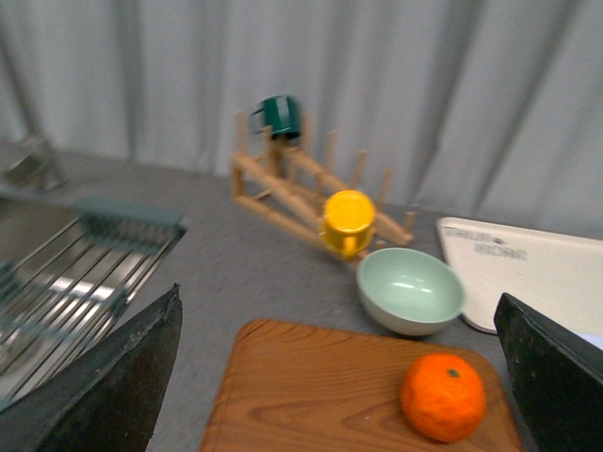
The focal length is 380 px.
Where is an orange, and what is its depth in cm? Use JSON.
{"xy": [443, 398], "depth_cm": 33.5}
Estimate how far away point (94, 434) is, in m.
0.064
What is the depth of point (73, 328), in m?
0.510
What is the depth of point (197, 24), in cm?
66.5
